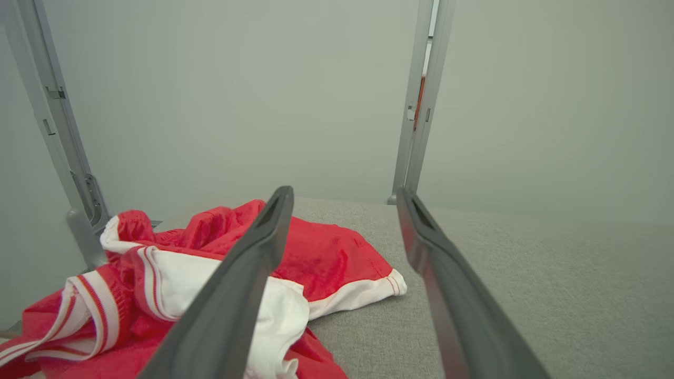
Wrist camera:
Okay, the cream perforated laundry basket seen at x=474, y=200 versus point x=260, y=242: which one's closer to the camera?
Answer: cream perforated laundry basket not found
Give a pixel on the garment, and its distance along the optical axis in metres.
Answer: x=326, y=258, 0.266 meters
